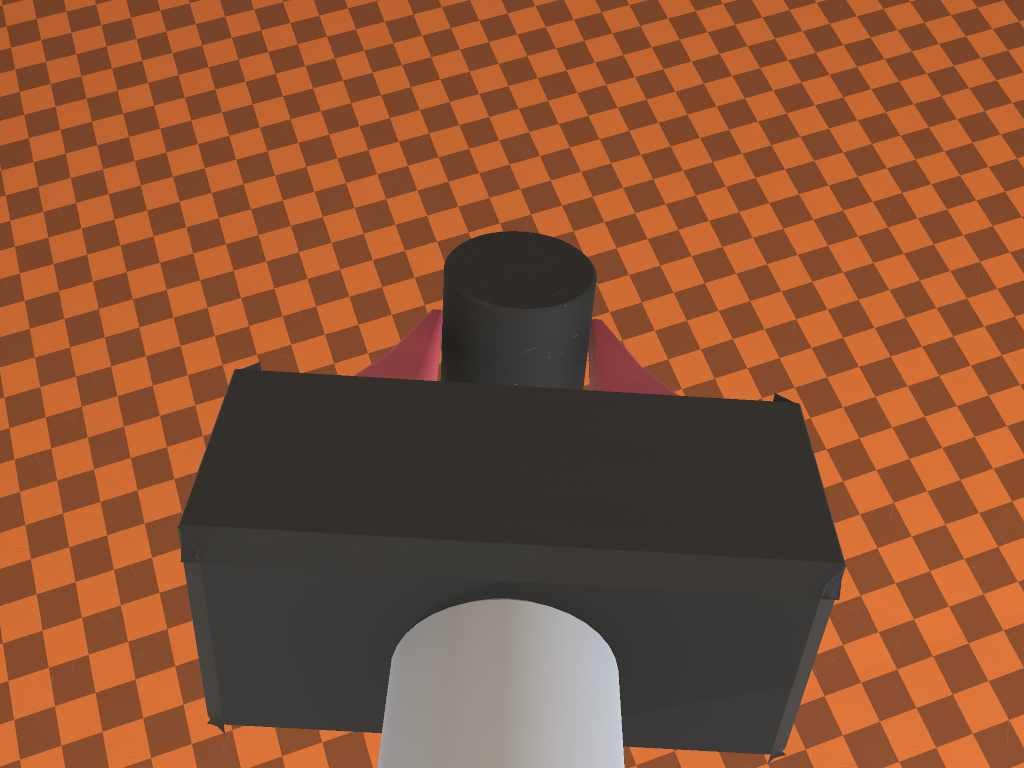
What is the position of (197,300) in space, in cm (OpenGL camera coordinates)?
(-39.3, 10.4, -145.2)

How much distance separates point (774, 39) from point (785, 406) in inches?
59.29

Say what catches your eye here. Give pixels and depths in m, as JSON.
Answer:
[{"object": "cylinder", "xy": [517, 311], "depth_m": 0.300}]

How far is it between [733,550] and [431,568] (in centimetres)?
5.7

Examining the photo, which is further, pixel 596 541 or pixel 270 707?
pixel 270 707

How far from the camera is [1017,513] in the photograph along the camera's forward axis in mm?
1319

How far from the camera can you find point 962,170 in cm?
154.0

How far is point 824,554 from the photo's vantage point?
0.728ft

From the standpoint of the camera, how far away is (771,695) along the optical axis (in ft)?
0.777

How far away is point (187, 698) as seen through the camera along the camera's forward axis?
1.228 metres

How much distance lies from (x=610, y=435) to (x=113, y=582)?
45.55 inches

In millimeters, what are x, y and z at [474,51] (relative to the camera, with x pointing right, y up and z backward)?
(-53, 469, -1638)

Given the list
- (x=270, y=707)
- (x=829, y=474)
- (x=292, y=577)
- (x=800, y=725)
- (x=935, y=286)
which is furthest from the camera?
(x=935, y=286)

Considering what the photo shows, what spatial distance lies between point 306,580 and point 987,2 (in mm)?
1731

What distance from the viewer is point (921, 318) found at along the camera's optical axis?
1.437 m

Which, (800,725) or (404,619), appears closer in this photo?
(404,619)

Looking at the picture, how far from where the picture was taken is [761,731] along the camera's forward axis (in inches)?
9.60

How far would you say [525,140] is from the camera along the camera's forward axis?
5.137 ft
